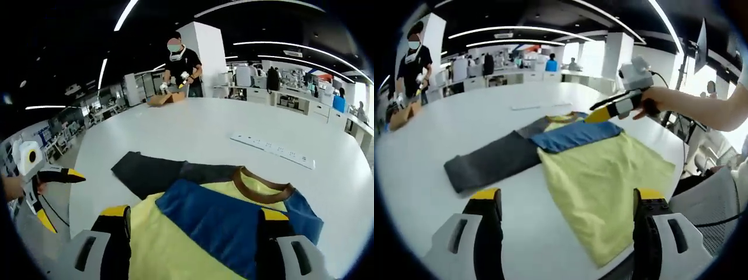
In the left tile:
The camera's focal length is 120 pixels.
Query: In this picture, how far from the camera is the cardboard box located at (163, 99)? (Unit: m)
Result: 1.062 m
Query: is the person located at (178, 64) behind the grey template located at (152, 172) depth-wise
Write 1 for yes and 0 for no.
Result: 1
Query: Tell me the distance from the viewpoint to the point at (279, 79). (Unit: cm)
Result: 142.0 cm
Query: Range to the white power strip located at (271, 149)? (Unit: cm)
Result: 31.5 cm
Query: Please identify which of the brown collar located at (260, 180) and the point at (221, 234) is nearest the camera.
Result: The point at (221, 234)
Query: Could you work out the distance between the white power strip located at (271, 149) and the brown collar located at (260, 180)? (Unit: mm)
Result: 146 mm
